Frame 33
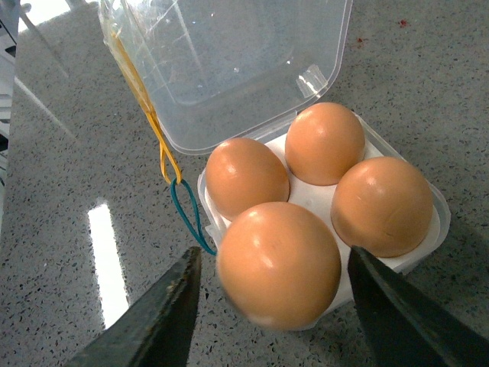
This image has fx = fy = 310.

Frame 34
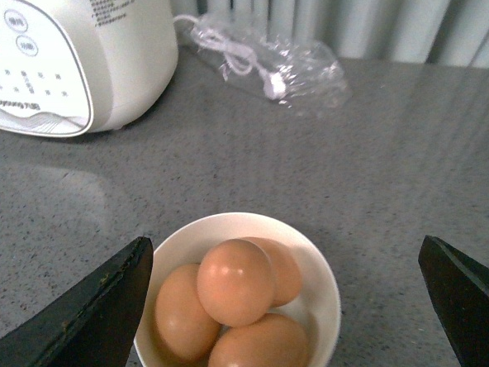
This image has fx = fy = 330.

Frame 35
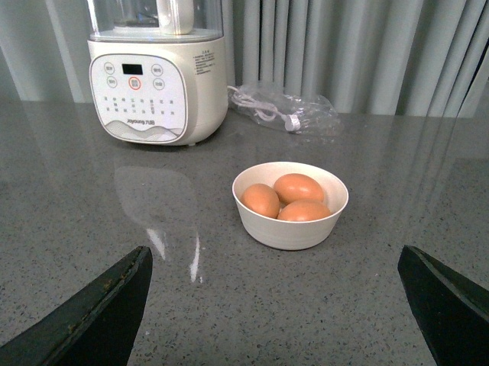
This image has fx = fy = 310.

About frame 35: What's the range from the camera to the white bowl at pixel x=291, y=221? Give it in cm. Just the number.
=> 26.7
